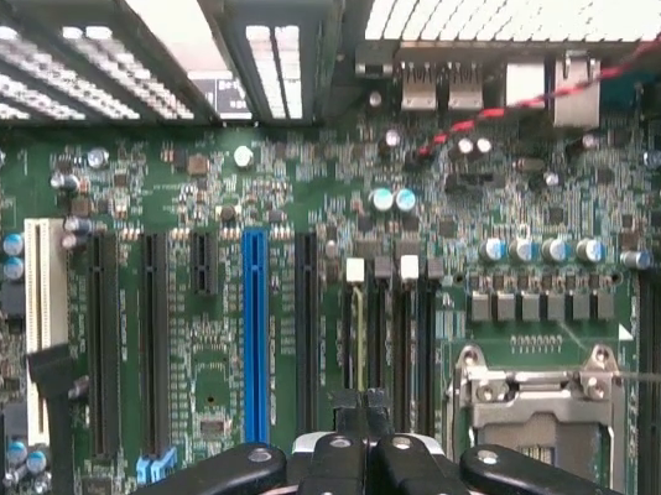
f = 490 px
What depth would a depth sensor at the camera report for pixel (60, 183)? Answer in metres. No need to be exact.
0.18 metres
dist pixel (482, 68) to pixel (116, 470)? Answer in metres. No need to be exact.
0.22 metres
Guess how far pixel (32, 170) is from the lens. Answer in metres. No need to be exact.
0.19 metres
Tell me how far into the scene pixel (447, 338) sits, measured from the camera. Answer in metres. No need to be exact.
0.20 metres
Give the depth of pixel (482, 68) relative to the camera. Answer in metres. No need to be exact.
0.18 metres
